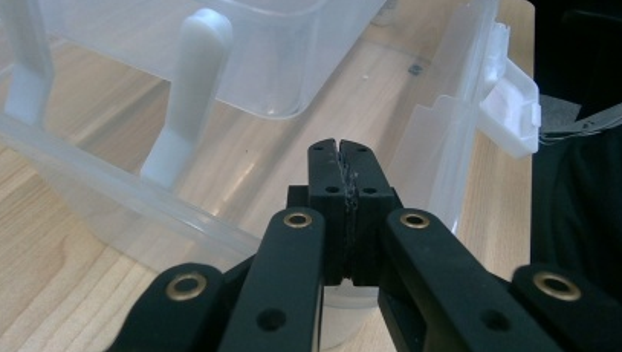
The camera's distance to the surface at [72, 103] is greater than its distance to the surface at [115, 265] by 0.075 metres.
The actual distance between the surface at [115, 265] and the surface at [307, 140] is close to 0.150 metres.
Judging by eye, the surface at [358, 233] is 0.087 metres from the camera.
Of the pair the surface at [307, 241] and the surface at [307, 140], the one farther out is the surface at [307, 140].
The z-distance from the camera to the surface at [320, 242] is 0.070 metres.
